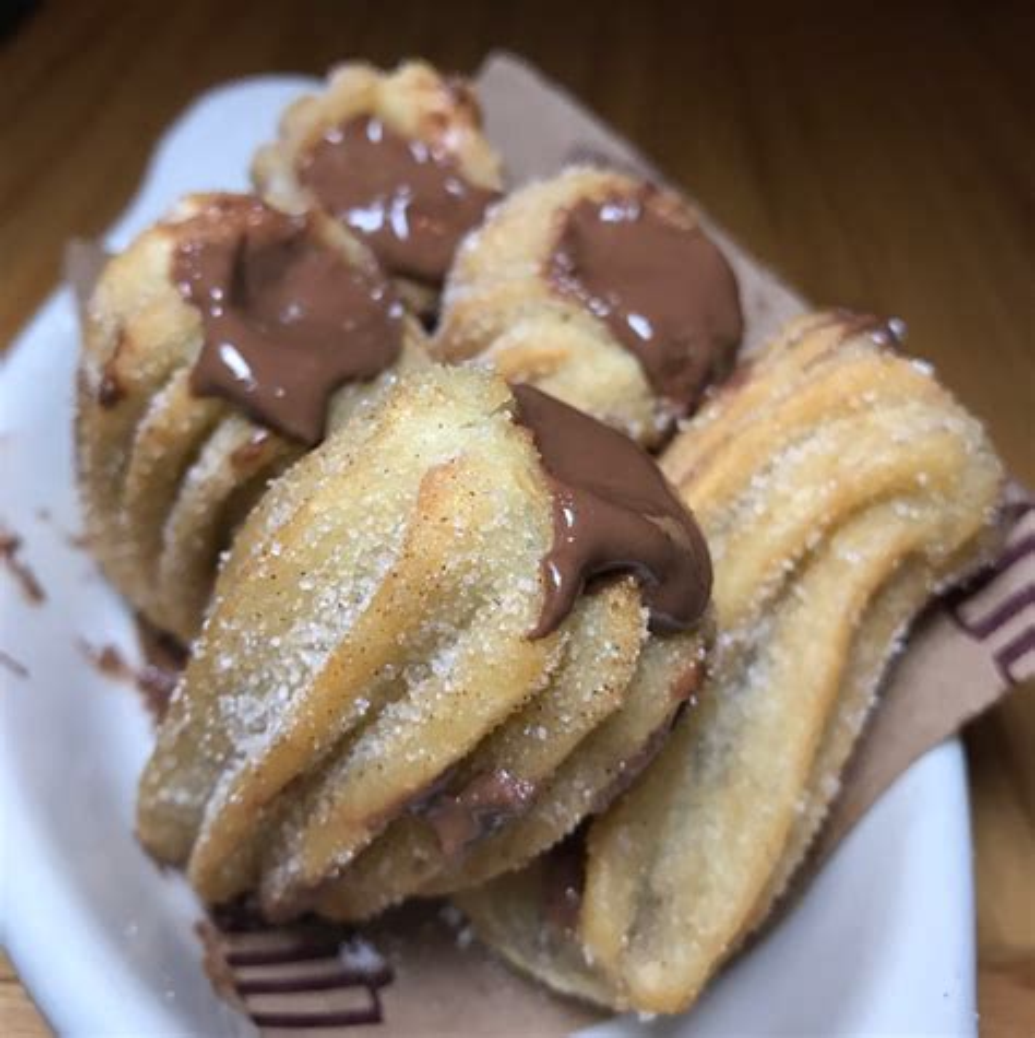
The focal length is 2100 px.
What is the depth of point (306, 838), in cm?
23.5
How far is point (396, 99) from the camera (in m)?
0.30
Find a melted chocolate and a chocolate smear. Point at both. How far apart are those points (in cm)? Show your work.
Melted chocolate: at (612, 519), depth ~ 21.7 cm
Chocolate smear: at (280, 313), depth ~ 25.7 cm
Offset across the image ~ 4.6 cm
Depth offset = 25.7 - 21.7 = 4.0 cm
Total distance = sqrt(offset across the image**2 + depth offset**2) = sqrt(4.6**2 + 4.0**2) = 6.1 cm
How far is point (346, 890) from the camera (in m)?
0.24
